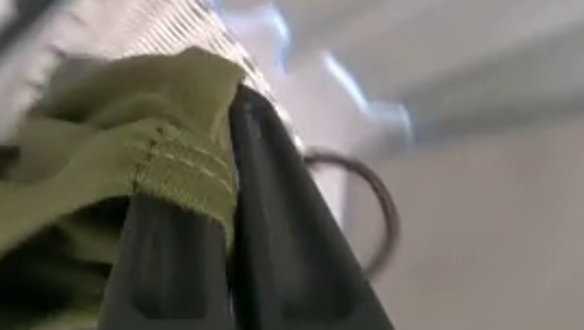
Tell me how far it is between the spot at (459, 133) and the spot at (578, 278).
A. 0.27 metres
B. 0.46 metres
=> B
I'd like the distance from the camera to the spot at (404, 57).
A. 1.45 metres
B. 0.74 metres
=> A
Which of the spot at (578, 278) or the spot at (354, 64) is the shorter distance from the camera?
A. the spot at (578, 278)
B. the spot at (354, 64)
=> A
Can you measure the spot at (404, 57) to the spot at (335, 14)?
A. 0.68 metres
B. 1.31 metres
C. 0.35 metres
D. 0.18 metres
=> D
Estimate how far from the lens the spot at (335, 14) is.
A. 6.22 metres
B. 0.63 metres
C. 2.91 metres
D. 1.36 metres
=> D
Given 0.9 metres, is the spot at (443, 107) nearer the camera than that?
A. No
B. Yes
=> A
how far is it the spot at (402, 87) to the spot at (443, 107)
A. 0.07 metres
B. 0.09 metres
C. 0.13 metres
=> B
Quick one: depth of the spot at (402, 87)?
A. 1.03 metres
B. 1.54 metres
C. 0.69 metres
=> B
